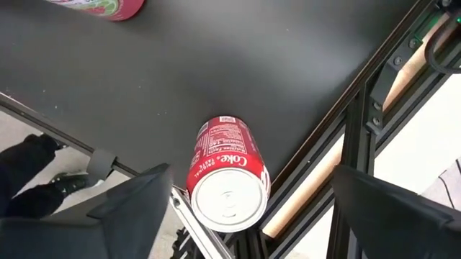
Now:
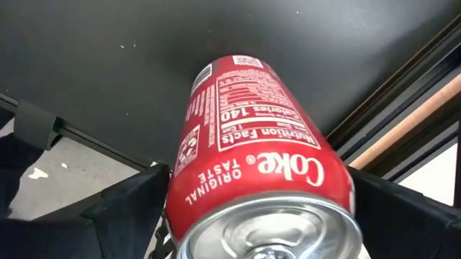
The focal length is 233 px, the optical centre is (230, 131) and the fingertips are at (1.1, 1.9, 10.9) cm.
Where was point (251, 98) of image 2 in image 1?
[223, 137]
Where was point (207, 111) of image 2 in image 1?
[203, 144]
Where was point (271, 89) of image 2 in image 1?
[235, 133]
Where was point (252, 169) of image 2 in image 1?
[218, 161]
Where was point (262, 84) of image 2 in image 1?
[230, 131]
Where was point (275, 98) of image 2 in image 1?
[234, 136]
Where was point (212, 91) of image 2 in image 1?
[207, 135]
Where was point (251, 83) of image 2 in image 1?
[225, 131]
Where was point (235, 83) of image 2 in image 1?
[217, 131]
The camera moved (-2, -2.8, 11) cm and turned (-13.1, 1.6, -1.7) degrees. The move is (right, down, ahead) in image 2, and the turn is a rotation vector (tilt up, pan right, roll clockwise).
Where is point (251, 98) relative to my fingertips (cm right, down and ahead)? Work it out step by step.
In image 1: (223, 137)
Lens distortion: small
Corrected for the turn = (223, 137) rotated by (13.1, -1.6, 1.7) degrees = (217, 83)
Shift in x = 217 - 251 = -34 px
Pixels from centre = 217 - 230 = -13 px
Depth = (focal length * move right - pixels from centre * move ahead) / shift = (233 * (-2) - (-13) * 11) / (-34) = (-466 - (-143)) / (-34) = -323 / (-34) = 9.5 cm
Right of the camera = (x - centre x) * depth / focal length = (251 - 230) * 9.5 / 233 = 0.9 cm
Down from the camera = (y - centre y) * depth / focal length = (98 - 131) * 9.5 / 233 = -1.3 cm
Offset = (right, down, depth) - fingertips = (0.9, -1.3, 9.5) - (1.1, 1.9, 10.9) = (-0.2, -3.2, -1.4) cm
Would closing now pinch that exact spot? no
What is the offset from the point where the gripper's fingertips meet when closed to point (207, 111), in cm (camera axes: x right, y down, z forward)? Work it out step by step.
In image 1: (203, 144)
Lens distortion: small
Corrected for the turn = (203, 144) rotated by (13.1, -1.6, 1.7) degrees = (196, 89)
Shift in y = 89 - 111 = -22 px
Pixels from centre = 89 - 131 = -42 px
Depth = (focal length * move down - pixels from centre * move ahead) / shift = (233 * (-2.8) - (-42) * 11) / (-22) = (-652.4 - (-462)) / (-22) = -190.4 / (-22) = 8.7 cm
Right of the camera = (x - centre x) * depth / focal length = (207 - 230) * 8.7 / 233 = -0.9 cm
Down from the camera = (y - centre y) * depth / focal length = (111 - 131) * 8.7 / 233 = -0.7 cm
Offset = (right, down, depth) - fingertips = (-0.9, -0.7, 8.7) - (1.1, 1.9, 10.9) = (-2.0, -2.6, -2.2) cm
Would closing now pinch that exact spot? no
